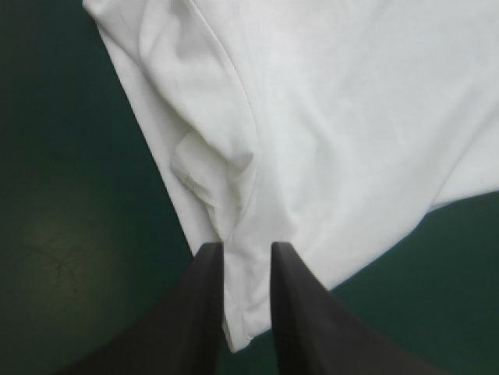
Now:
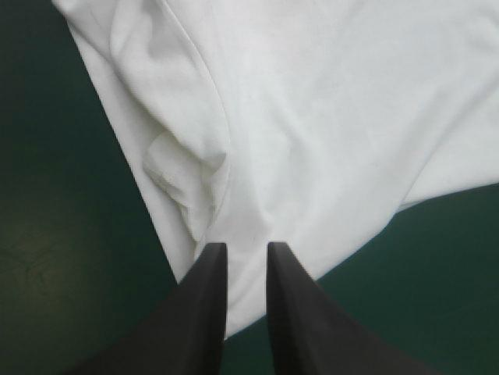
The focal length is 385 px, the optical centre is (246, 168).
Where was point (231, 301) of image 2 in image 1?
[256, 301]
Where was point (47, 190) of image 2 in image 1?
[77, 189]
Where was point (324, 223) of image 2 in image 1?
[351, 223]
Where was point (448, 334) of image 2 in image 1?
[480, 339]
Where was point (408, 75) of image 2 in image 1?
[439, 72]
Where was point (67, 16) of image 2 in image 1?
[97, 19]
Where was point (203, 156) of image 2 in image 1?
[230, 156]
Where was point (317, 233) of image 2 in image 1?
[344, 234]
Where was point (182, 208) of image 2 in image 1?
[209, 207]
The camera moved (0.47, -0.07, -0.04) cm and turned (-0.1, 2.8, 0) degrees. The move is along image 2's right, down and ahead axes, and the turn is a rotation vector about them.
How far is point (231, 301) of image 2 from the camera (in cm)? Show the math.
Same point in image 1: (256, 301)
Lens distortion: small
Without the rotation = (256, 301) rotated by (0.1, -2.8, 0) degrees = (237, 300)
Disparity in x = 237 - 231 = 6 px, too small to triangulate
Depth ≈ 25.2 cm
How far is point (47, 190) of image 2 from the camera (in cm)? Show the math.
Same point in image 1: (77, 189)
Lens distortion: small
Without the rotation = (77, 189) rotated by (0.1, -2.8, 0) degrees = (54, 189)
Disparity in x = 54 - 47 = 7 px, too small to triangulate
Depth ≈ 24.5 cm
